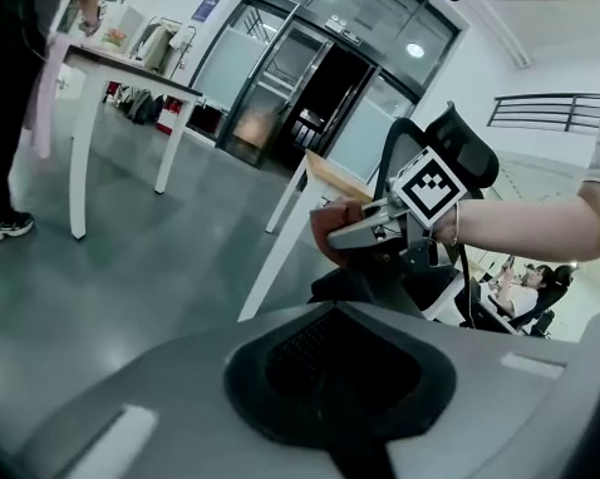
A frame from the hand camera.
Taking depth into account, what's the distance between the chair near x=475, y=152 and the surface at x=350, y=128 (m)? 2.722
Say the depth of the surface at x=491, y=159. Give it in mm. 404
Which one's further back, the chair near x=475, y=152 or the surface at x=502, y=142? surface at x=502, y=142
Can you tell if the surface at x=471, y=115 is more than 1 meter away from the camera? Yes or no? Yes
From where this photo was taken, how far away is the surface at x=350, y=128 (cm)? 265.8
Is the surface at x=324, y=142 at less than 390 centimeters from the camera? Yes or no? Yes
